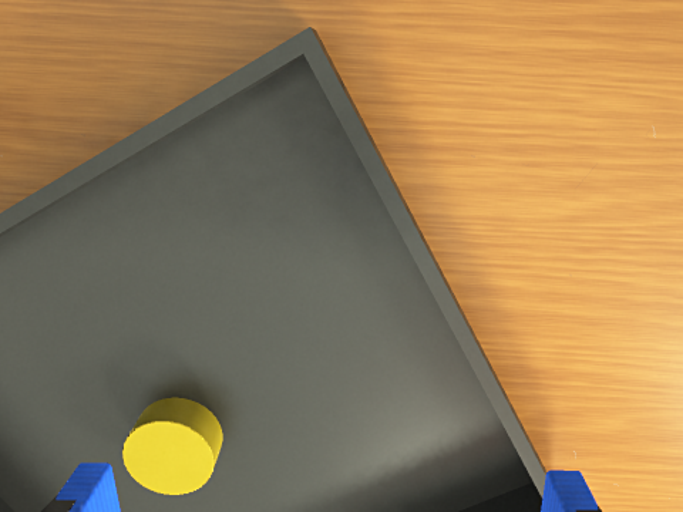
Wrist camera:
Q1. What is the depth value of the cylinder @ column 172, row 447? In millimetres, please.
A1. Maybe 301 millimetres.

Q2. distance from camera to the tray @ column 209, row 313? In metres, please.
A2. It's roughly 0.297 metres from the lens.

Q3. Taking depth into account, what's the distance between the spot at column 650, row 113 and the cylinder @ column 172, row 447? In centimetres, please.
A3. About 30.0 centimetres, straight-line.

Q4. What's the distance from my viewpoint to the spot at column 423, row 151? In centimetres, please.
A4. Roughly 26.7 centimetres from the viewpoint.

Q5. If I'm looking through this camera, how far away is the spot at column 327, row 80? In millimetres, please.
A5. I'd estimate 223 millimetres.

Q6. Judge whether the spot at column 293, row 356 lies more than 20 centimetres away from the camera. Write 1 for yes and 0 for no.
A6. 1

